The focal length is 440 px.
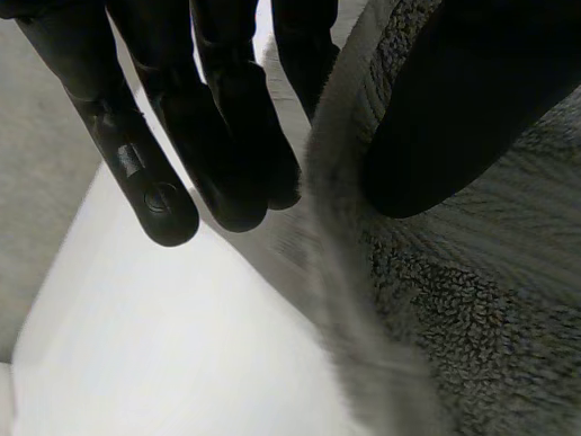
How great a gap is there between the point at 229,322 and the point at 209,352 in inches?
0.94

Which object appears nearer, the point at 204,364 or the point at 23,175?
the point at 204,364

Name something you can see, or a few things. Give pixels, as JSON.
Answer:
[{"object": "towel", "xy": [475, 313]}]

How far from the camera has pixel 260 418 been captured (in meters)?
0.222

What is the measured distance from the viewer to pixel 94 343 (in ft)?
1.363

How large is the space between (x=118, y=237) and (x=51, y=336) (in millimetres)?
166

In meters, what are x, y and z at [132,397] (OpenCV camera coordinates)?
(-0.120, 0.136, 0.327)

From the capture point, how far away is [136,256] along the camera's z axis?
1.356 ft

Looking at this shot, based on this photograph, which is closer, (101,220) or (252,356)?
(252,356)

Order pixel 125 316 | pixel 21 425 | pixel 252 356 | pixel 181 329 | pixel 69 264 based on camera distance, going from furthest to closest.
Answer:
1. pixel 69 264
2. pixel 21 425
3. pixel 125 316
4. pixel 181 329
5. pixel 252 356

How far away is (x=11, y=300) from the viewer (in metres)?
0.617

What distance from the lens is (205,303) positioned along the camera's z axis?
299mm

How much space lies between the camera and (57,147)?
606mm

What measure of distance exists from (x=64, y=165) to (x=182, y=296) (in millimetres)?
398

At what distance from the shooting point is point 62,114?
600 mm

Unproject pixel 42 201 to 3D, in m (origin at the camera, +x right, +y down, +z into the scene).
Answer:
(-0.347, -0.023, 0.611)

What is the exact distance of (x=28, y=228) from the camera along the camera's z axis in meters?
0.608

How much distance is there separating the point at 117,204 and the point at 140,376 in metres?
0.245
